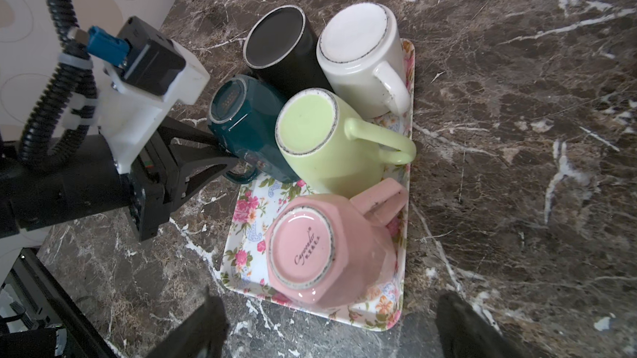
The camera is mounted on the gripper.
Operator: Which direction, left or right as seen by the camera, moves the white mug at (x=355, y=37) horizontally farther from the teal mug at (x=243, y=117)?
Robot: right
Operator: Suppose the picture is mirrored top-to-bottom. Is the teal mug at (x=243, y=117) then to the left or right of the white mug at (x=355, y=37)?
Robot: left
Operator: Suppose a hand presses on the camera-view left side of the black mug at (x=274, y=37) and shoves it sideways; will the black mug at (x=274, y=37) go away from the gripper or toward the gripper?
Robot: toward the gripper
